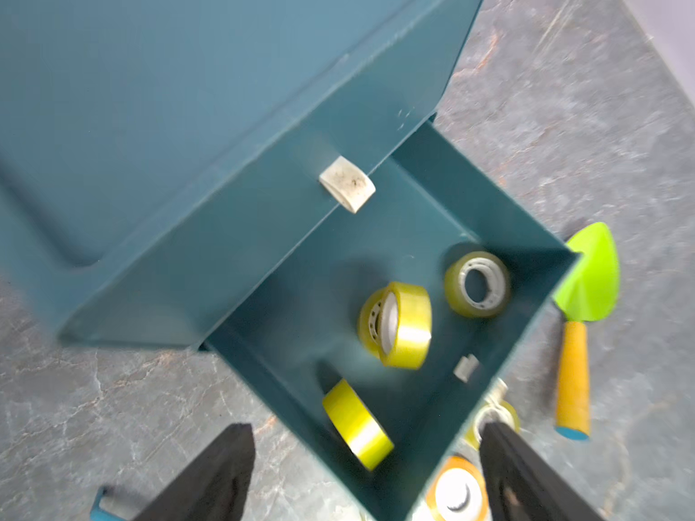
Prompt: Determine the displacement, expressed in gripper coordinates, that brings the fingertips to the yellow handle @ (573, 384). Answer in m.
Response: right: 0.188m, down: 0.122m, forward: 0.135m

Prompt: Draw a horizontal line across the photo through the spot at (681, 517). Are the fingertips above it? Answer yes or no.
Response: yes

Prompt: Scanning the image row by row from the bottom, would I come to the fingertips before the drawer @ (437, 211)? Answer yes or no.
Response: yes

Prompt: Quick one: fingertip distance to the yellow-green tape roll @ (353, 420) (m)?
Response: 0.068m

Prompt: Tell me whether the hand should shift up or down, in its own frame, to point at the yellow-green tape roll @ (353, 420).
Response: down

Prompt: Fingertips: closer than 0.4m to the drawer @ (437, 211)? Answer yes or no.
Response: yes

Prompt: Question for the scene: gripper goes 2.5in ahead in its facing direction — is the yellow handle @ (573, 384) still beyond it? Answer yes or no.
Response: yes

